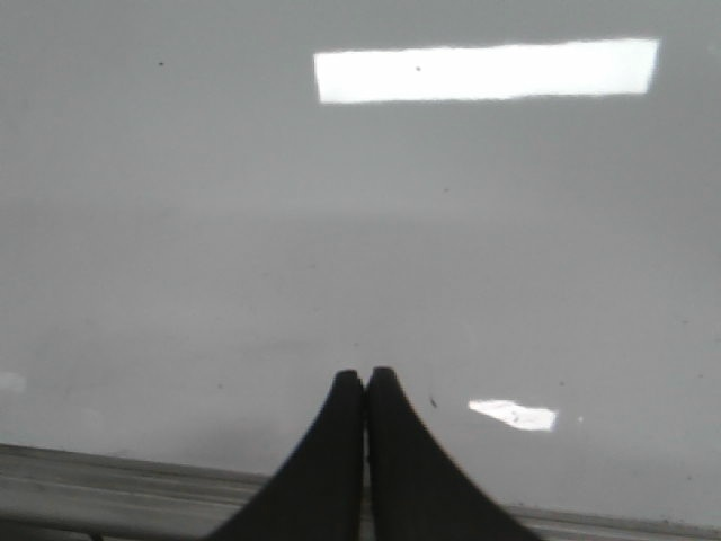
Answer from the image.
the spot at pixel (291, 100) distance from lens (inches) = 7
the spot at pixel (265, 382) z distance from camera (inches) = 7
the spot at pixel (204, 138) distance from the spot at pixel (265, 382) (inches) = 3
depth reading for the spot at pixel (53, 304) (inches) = 7
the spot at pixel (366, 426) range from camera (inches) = 4
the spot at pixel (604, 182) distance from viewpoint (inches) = 7
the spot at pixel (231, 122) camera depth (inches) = 7
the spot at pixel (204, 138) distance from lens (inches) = 7
